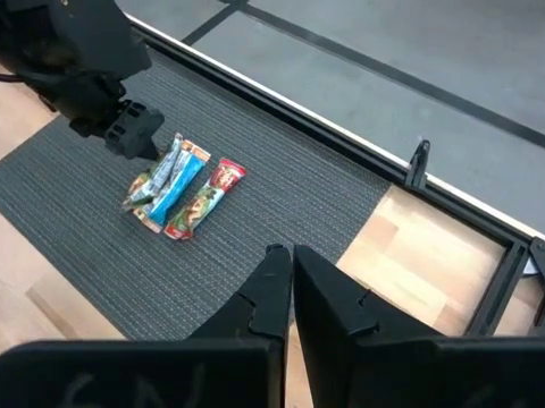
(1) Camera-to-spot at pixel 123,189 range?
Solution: 0.5 metres
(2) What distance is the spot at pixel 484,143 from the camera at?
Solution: 1.6 metres
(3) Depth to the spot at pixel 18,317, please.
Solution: 0.4 metres
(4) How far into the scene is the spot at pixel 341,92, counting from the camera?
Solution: 1.7 metres
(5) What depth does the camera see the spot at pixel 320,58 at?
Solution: 1.9 metres
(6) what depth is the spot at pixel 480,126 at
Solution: 1.6 metres
